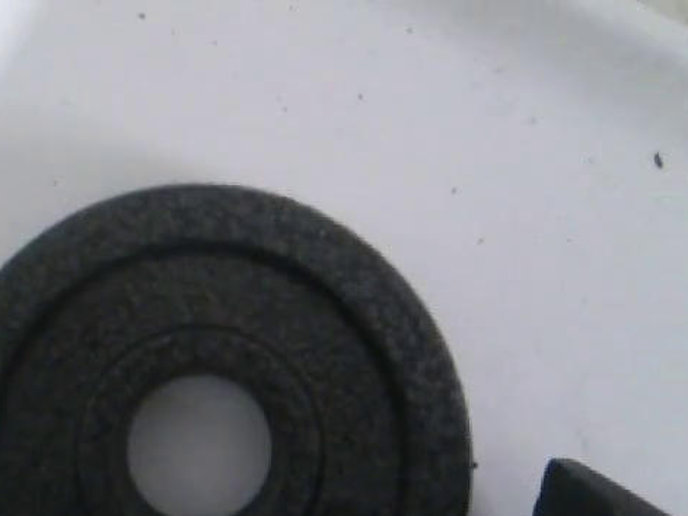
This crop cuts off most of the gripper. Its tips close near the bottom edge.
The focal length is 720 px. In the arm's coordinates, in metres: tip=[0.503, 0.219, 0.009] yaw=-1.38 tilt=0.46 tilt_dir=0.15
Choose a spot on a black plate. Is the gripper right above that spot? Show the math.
Black plate: pixel (198, 446)
Where the gripper would land: (234, 509)
Error right in the image ≈ -0.006 m
Error up in the image ≈ 0.009 m
Image right, in the arm's axes = (cos(yaw), sin(yaw)) = (cos(-1.38), sin(-1.38)) = (0.190, -0.982)
Image up, in the arm's axes = (-sin(yaw), cos(yaw)) = (0.982, 0.190)
Move = error right × image right + error up × image up = -0.006 × (0.190, -0.982) + 0.009 × (0.982, 0.190) = (0.008, 0.008) m
Target = tip + move = (0.503, 0.219) + (0.008, 0.008) = (0.511, 0.227) m
Length of the move = √(0.008² + 0.008²) = 0.011 m
Lined up (within 0.02 m)? 0.011 < 0.02, so yes
